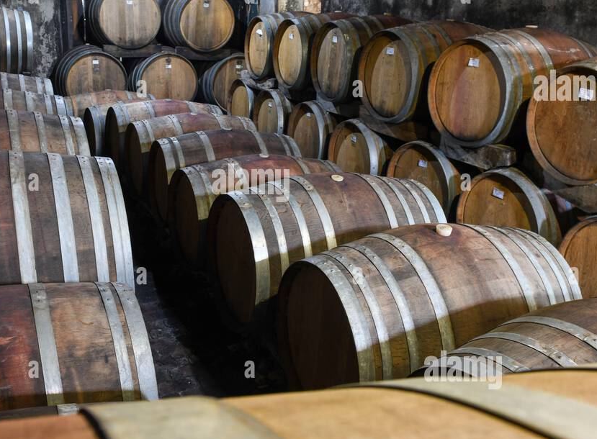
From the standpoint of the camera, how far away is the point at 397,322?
2636mm

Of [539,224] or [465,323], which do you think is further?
[539,224]

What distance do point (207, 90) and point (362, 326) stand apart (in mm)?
8417

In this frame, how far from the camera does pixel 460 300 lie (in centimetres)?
273

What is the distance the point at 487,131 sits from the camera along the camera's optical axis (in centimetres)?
458

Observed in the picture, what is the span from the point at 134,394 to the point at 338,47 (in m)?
4.91

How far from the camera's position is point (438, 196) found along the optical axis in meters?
5.27

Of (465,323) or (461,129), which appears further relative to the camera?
(461,129)

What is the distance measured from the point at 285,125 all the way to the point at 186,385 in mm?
4508

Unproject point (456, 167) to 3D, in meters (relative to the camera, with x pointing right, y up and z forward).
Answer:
(1.38, 0.46, 5.32)

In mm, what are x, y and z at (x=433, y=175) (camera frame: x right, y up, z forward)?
(1173, 390, 5304)

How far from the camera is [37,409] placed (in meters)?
1.69

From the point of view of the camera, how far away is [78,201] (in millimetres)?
2913

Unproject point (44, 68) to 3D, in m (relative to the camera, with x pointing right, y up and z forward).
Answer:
(-4.80, 2.85, 10.78)

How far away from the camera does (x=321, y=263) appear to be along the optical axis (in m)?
2.80

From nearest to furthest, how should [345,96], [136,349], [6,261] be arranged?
[136,349], [6,261], [345,96]

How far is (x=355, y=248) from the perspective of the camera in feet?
9.50

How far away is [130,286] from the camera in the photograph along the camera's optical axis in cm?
267

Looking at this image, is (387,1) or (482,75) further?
(387,1)

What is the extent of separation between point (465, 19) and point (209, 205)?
3.94m

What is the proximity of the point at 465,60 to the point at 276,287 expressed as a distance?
2.46 m

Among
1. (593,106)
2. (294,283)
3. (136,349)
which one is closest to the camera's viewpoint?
(136,349)

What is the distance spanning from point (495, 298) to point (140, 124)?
4.12m
